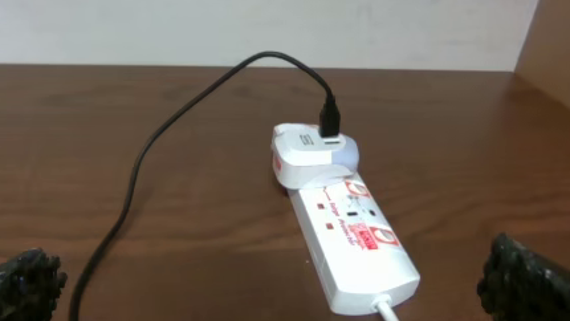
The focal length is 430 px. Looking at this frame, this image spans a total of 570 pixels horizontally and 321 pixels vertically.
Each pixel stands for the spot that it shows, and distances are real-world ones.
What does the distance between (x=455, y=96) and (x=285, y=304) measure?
17.31 inches

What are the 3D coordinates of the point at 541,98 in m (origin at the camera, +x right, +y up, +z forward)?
(0.375, 0.091, 0.647)

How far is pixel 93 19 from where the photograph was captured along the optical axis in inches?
20.88

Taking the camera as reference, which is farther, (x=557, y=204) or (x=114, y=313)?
(x=557, y=204)

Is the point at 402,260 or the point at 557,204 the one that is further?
the point at 557,204

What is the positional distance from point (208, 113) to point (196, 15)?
0.501ft

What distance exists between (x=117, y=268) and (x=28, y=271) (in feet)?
0.780

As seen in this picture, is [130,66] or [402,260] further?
[130,66]

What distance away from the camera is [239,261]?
0.323m

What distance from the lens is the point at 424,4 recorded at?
61.6 centimetres

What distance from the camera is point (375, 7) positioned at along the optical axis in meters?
0.603

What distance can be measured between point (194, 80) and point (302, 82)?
0.492ft

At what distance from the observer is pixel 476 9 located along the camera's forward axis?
63.8 centimetres

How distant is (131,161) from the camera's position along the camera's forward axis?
40.7 cm

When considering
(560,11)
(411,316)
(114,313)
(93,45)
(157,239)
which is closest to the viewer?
(114,313)

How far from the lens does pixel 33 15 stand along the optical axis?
1.677 feet

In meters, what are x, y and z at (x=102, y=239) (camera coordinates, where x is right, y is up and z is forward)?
(-0.139, -0.060, 0.323)

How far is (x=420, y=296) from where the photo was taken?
31.9 cm

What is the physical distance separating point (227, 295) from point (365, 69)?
45.4cm

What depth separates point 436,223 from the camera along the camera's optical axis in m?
0.386

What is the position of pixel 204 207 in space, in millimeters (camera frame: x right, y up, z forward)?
(-69, -40, 366)

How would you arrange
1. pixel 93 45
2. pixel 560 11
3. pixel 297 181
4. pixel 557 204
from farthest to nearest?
pixel 560 11 → pixel 93 45 → pixel 557 204 → pixel 297 181

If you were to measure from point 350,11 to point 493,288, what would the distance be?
558mm
